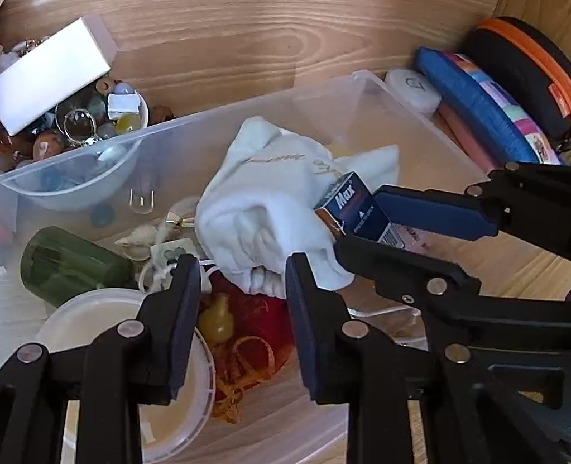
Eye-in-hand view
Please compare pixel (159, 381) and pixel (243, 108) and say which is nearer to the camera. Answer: Pixel (159, 381)
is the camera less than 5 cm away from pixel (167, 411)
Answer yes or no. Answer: No
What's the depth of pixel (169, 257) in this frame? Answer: 17.0 cm
